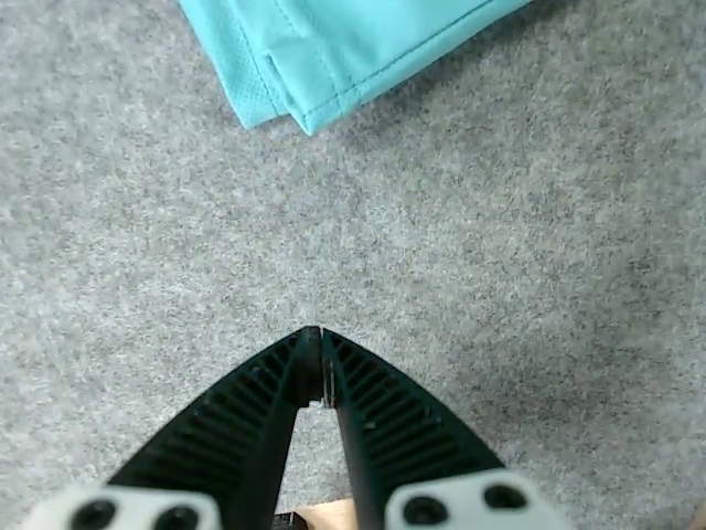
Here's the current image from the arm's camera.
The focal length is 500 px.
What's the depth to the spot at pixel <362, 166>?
0.173 m
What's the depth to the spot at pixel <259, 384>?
0.105 m
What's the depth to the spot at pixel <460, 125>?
0.168 m
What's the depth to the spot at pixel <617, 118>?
0.167 m
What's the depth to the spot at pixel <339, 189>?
0.176 m
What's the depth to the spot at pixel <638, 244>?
0.181 m
